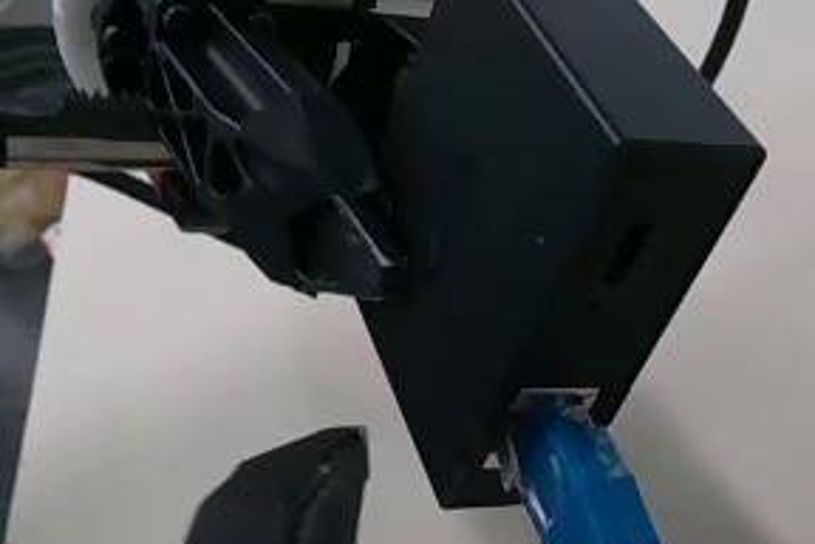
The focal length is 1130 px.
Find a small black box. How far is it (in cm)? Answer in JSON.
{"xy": [570, 168], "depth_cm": 11.9}
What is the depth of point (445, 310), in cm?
14.4
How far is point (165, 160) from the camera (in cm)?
19.5
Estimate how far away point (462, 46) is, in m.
0.138
